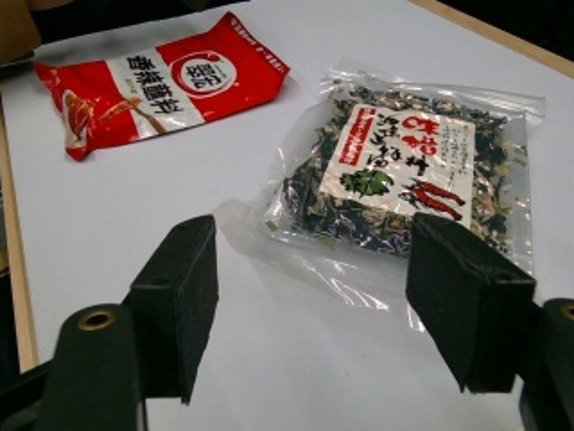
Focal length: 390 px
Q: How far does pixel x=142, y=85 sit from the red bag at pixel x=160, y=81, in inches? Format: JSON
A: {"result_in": 0.7}
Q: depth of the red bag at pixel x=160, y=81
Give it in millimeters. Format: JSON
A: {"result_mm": 386}
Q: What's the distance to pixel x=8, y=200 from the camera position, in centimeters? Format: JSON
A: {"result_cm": 30.0}
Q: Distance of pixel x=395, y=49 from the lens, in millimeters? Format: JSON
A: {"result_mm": 434}
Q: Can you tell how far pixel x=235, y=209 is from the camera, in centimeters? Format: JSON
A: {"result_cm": 27.6}
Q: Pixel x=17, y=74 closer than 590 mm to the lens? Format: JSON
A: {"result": true}
